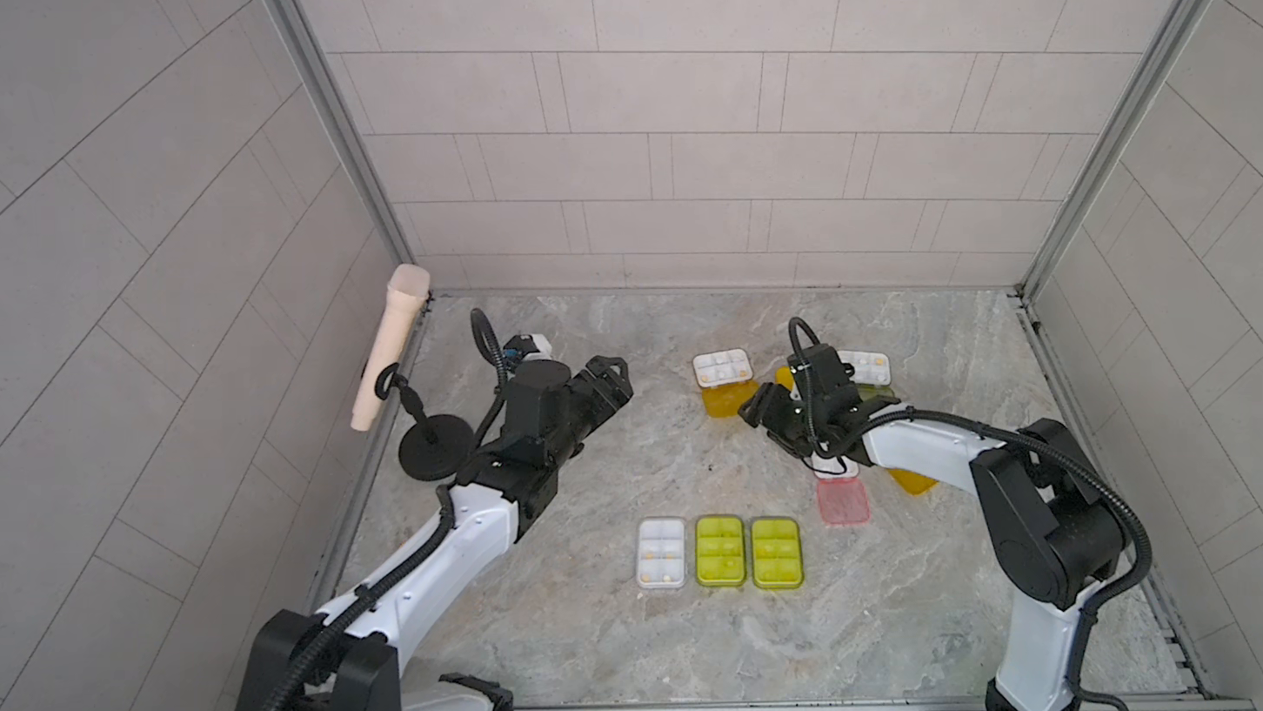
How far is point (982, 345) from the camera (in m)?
1.15
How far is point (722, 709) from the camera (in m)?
0.78
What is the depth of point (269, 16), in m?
0.84
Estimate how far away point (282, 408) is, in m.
0.85
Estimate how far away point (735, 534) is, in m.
0.91
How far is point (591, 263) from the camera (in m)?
1.21
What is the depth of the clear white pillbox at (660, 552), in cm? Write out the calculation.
Endpoints: (660, 513), (660, 591)
Real size ≈ 10.5 cm
Size in the image = 591 − 513 = 78 px
Focal length ≈ 640 px
Depth = focal length × real size / size in the image = 640 × 10.5 / 78 = 86.2 cm
